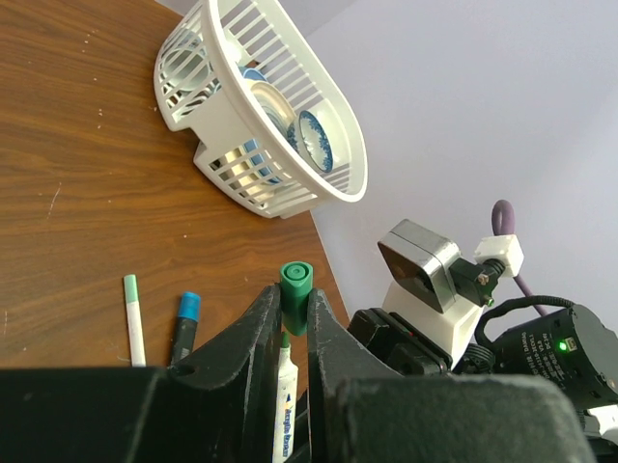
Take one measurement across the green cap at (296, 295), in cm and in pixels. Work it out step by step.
Real span ≈ 2.8 cm
Endpoints: (296, 262), (296, 335)
Span in pixels = 335 − 262 = 73 px
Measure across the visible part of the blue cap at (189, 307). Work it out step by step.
Real span ≈ 3.0 cm
Endpoints: (188, 317), (193, 293)
Span in pixels = √((193 − 188)² + (317 − 293)²) = 25 px
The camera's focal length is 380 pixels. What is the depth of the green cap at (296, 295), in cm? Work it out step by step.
Depth = focal length × real span / span in pixels = 380 × 2.8 / 73 = 14.6 cm
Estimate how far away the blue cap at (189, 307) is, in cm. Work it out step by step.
Depth = focal length × real span / span in pixels = 380 × 3.0 / 25 = 45.6 cm
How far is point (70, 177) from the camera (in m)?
0.396
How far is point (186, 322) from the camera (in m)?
0.437
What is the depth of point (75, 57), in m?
0.456
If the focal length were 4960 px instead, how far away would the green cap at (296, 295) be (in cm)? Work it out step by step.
Depth = focal length × real span / span in pixels = 4960 × 2.8 / 73 = 190.2 cm
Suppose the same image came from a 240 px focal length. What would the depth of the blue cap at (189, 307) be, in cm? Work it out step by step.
Depth = focal length × real span / span in pixels = 240 × 3.0 / 25 = 28.8 cm
